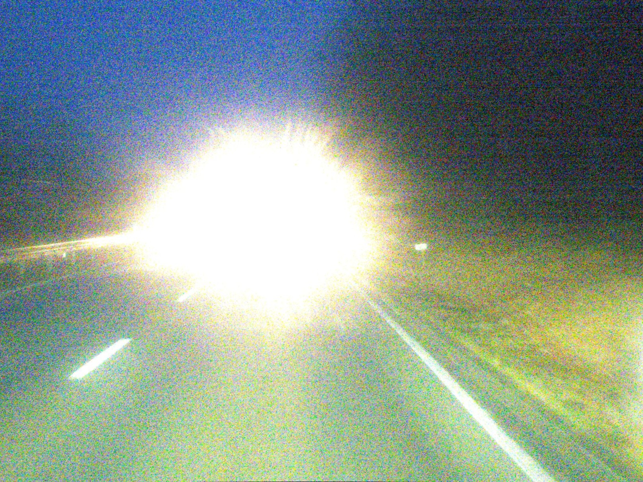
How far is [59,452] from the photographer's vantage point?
28.7 feet

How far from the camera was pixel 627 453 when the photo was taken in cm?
865

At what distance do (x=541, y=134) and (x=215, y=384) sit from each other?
24.6 metres

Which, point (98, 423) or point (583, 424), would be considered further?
point (98, 423)

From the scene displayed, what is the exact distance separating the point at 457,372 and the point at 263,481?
6015 millimetres

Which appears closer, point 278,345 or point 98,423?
point 98,423

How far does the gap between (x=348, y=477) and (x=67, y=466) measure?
1710 mm

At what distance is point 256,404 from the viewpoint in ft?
36.9

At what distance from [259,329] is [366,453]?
10.0 m

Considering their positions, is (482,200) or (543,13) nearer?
(543,13)

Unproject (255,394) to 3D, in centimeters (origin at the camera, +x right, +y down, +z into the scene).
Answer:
(-56, 130, 1181)

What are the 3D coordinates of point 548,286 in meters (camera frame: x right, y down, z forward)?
(3.42, 0.68, 20.78)

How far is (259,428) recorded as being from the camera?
9889 millimetres

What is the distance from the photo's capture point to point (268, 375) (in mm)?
13120

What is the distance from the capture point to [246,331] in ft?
61.3

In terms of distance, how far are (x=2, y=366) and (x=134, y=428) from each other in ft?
14.3

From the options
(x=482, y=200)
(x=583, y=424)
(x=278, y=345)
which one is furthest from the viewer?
(x=482, y=200)

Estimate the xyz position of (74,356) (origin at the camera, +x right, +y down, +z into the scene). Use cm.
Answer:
(-261, 121, 1453)

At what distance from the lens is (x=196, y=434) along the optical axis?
9.68 m

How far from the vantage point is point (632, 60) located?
27388mm

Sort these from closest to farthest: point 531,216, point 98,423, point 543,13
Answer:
point 98,423
point 543,13
point 531,216

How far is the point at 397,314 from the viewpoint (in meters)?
21.4

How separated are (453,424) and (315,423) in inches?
40.2
